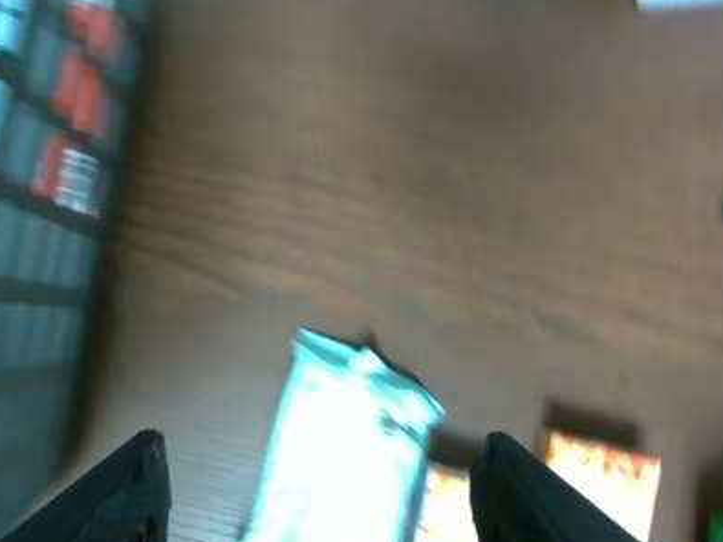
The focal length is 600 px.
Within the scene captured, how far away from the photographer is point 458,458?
32.6cm

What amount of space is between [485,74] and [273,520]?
0.27m

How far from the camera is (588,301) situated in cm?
33.5

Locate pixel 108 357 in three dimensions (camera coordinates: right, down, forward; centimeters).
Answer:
(-14.5, 5.0, 33.2)

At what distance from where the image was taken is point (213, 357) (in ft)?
1.09

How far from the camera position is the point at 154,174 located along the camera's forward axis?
343mm

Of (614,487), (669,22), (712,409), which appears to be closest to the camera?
(614,487)

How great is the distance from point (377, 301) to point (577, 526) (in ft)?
0.88

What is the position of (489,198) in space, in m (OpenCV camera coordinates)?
(0.071, -0.041, 0.341)

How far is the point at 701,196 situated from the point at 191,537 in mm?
338

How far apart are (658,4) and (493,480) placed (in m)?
0.36

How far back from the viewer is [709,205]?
340 millimetres

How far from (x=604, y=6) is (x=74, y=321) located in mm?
357

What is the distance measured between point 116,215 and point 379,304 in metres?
0.16

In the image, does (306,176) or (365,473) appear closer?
(365,473)

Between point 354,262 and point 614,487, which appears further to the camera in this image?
point 354,262

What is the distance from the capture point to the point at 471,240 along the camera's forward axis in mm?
339

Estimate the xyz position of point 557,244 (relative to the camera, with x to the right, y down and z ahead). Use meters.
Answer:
(0.108, -0.015, 0.338)

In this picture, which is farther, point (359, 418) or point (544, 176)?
point (544, 176)

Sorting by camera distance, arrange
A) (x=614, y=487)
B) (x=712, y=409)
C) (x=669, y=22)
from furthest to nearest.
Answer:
(x=669, y=22) → (x=712, y=409) → (x=614, y=487)

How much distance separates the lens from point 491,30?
35.1 cm

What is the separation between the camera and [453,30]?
35.1 centimetres

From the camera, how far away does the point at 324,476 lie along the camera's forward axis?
30.3 cm
